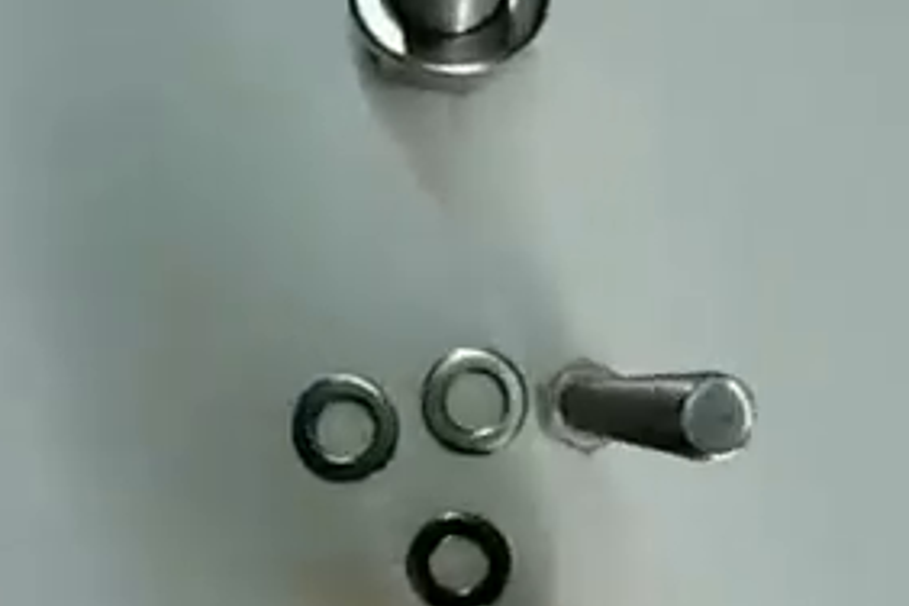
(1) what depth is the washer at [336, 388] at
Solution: Estimated at 12.7 cm.
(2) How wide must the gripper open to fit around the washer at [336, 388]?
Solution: I'd put it at 2.0 cm.
